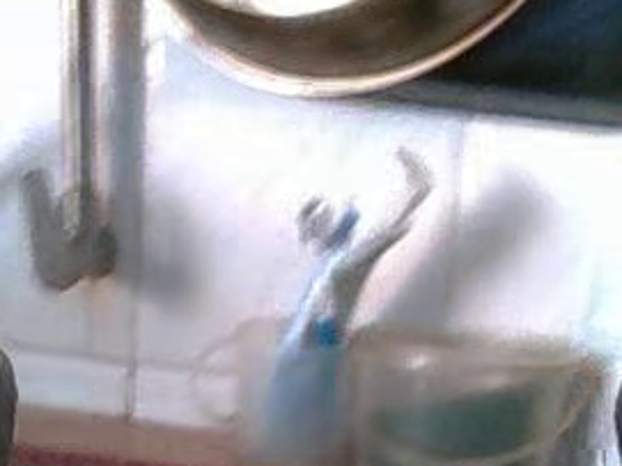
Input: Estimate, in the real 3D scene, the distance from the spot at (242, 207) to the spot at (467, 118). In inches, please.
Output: 5
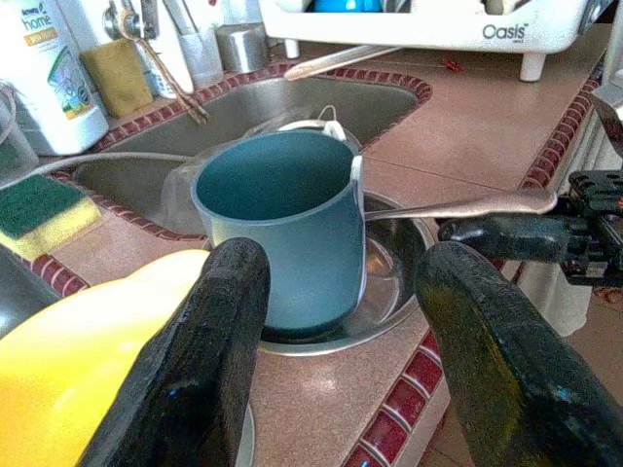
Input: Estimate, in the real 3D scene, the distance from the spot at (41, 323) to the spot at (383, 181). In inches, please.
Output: 10
